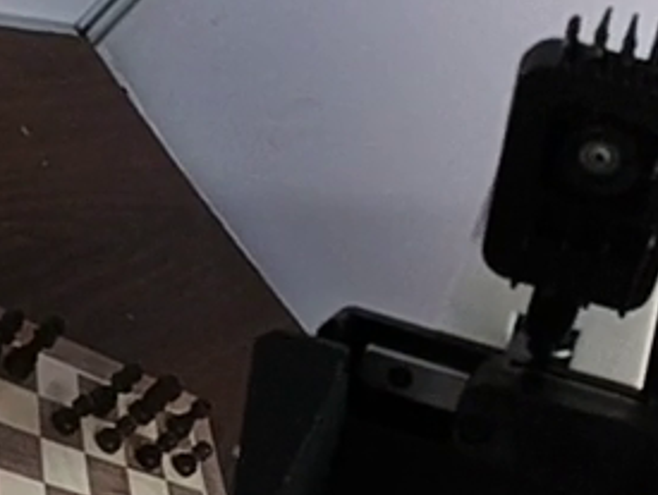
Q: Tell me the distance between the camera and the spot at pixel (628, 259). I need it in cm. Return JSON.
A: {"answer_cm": 14.3}
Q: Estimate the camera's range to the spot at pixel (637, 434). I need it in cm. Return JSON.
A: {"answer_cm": 15.5}
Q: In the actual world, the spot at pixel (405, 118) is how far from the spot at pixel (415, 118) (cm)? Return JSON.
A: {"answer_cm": 1.0}
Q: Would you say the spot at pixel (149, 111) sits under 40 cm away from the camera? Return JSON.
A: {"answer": false}
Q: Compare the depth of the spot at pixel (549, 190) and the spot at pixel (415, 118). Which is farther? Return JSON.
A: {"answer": "spot at pixel (415, 118)"}
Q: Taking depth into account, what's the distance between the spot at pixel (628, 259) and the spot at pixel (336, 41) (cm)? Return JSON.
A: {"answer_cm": 74.3}
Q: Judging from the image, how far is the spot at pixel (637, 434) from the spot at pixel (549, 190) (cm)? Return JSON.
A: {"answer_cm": 5.6}
